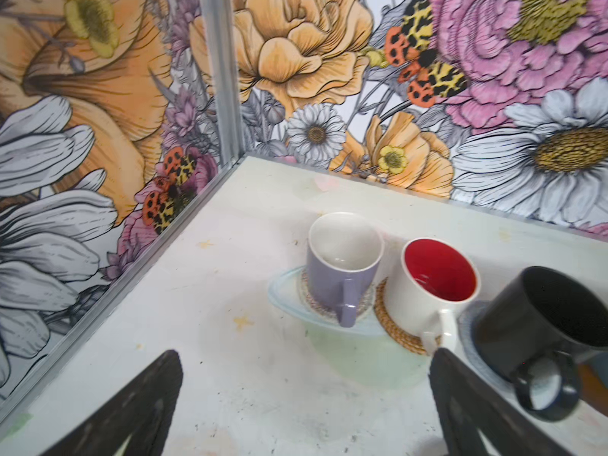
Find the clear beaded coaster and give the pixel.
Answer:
(366,305)

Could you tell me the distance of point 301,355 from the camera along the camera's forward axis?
295mm

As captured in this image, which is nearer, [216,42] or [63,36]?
[63,36]

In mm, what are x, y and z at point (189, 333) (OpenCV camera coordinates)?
(-133, 115, 304)

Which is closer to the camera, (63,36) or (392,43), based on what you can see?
(63,36)

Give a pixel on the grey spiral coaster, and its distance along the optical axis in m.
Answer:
(469, 343), 0.315 m

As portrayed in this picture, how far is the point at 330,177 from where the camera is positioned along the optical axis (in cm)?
54.3

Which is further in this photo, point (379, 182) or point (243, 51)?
point (379, 182)

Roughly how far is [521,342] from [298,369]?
22.9 cm

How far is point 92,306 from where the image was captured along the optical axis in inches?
14.27

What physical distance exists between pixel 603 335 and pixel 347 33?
486mm

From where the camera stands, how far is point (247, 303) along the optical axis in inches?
13.14

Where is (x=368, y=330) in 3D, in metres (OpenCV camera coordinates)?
(0.079, 0.118, 0.320)

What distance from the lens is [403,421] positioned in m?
0.260

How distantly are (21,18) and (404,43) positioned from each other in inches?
18.24

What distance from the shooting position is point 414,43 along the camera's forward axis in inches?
15.76

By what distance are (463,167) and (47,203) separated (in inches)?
25.09

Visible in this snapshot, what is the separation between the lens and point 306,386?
276 millimetres

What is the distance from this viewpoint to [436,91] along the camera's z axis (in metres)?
0.431
